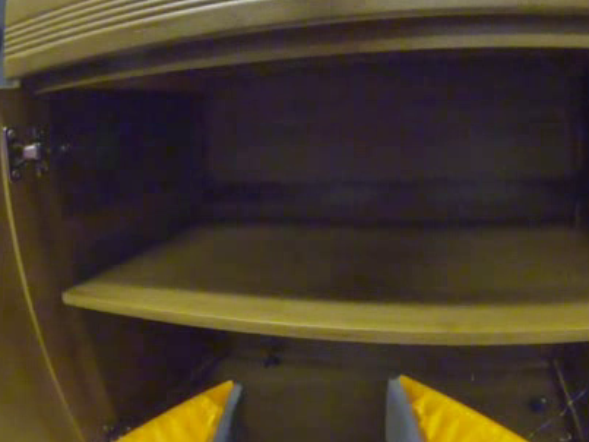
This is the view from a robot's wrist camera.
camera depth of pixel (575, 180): 0.527m
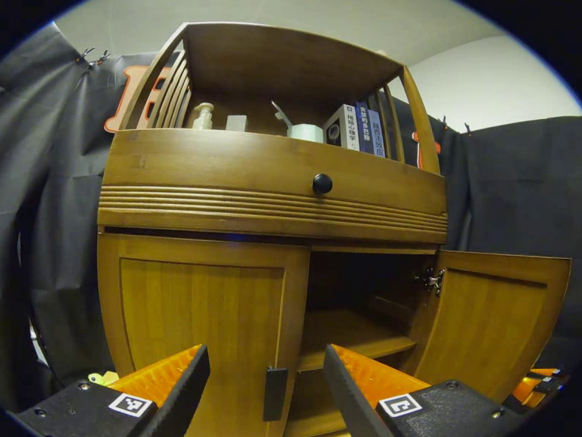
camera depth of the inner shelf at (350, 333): 0.419m
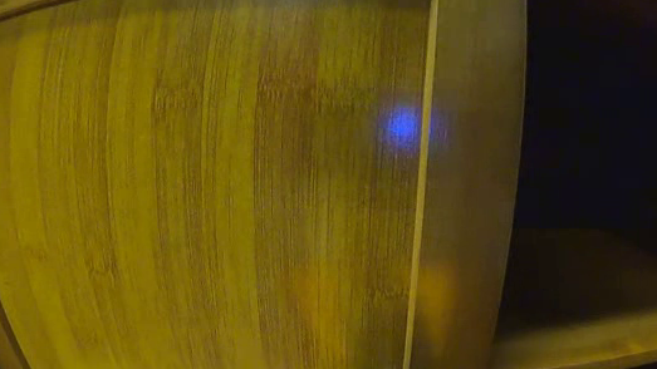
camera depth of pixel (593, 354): 0.148m
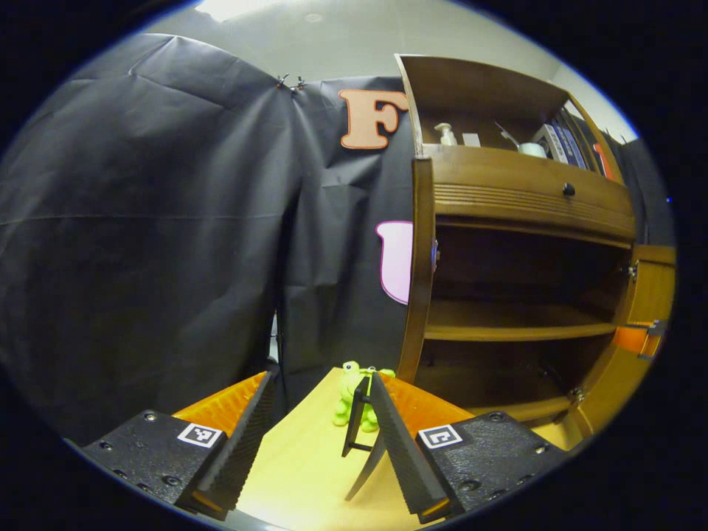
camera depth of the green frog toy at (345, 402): 0.550m
